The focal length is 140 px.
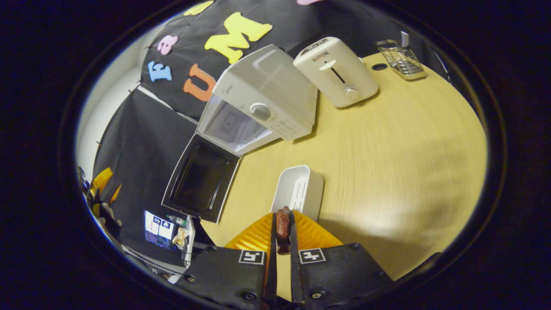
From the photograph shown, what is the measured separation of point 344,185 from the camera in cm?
20.2

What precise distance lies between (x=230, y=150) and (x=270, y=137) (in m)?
0.230

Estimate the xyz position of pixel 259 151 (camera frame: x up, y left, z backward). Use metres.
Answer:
(0.028, 0.066, -0.510)

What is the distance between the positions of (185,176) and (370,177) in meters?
0.563

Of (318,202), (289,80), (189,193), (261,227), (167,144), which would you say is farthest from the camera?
(167,144)

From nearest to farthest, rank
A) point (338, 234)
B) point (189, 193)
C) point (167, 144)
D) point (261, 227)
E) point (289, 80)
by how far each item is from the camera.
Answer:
1. point (261, 227)
2. point (338, 234)
3. point (289, 80)
4. point (189, 193)
5. point (167, 144)

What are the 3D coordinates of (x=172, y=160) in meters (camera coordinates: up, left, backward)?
(-0.027, 1.028, -1.062)

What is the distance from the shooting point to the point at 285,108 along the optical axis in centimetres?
25.7

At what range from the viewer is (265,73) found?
0.234m

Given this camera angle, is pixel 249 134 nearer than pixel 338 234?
No

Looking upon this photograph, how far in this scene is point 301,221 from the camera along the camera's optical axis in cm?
11.4

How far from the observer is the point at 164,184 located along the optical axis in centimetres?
99.0

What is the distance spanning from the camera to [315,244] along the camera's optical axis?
0.252 feet

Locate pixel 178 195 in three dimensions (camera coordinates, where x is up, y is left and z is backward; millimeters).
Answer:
(-158, 374, -405)

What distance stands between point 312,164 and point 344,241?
184 millimetres

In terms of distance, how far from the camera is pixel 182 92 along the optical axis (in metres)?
0.761

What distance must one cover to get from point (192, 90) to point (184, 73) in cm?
17.4

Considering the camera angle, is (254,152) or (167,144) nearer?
(254,152)

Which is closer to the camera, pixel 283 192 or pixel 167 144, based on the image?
pixel 283 192

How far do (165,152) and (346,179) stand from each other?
1.439 m

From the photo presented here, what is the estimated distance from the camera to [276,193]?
0.780ft

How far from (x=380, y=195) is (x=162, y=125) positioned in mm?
1364

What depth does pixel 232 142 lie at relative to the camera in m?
0.575
